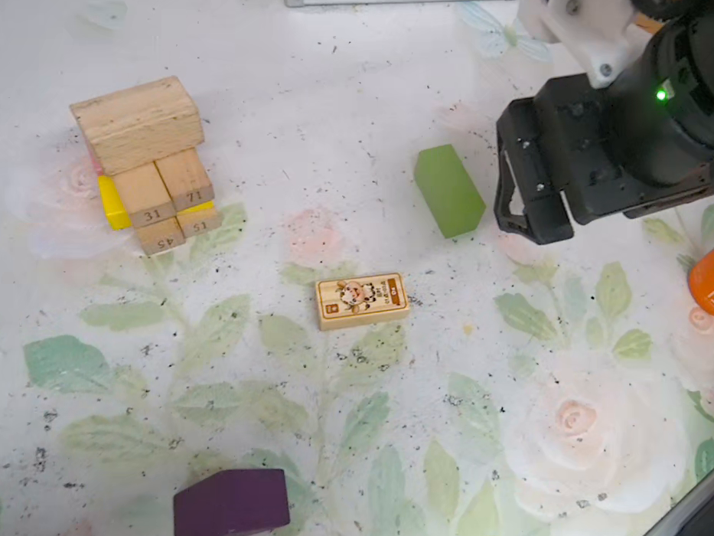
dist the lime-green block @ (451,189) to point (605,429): 199 mm
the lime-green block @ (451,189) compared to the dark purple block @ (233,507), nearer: the dark purple block
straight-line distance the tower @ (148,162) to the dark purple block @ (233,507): 201 mm
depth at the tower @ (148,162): 356 mm
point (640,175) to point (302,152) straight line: 272 mm
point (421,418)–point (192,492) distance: 134 mm
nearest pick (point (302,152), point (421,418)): point (421,418)
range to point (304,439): 323 mm
